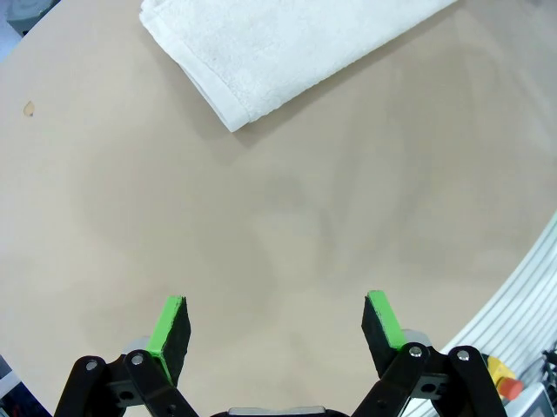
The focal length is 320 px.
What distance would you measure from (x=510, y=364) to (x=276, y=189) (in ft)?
2.022

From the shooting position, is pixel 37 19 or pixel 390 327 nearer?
pixel 390 327

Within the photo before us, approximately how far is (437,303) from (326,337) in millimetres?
123

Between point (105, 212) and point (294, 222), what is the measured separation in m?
0.176

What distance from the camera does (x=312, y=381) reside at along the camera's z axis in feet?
0.941

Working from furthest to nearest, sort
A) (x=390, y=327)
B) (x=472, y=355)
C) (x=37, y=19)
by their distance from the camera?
1. (x=37, y=19)
2. (x=390, y=327)
3. (x=472, y=355)

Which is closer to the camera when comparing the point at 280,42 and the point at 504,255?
the point at 280,42

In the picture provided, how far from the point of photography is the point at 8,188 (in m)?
0.252

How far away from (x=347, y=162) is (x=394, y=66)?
0.114 meters

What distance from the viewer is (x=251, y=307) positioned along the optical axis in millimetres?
278

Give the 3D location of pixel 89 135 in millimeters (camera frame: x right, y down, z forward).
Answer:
(-180, -76, 258)

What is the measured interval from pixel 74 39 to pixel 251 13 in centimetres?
19.2

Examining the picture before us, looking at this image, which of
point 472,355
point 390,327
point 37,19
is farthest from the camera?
point 37,19

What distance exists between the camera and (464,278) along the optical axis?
294 mm

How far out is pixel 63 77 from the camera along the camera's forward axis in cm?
25.2

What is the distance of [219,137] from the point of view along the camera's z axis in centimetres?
26.8

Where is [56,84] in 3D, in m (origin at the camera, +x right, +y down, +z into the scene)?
(-0.231, -0.135, 0.251)

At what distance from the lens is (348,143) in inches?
10.90

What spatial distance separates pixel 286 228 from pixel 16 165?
296 mm

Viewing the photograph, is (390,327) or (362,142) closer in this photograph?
(390,327)

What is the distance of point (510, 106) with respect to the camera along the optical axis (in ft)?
0.951

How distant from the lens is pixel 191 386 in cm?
27.8

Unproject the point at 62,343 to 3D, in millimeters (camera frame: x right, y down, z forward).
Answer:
(-234, 141, 265)
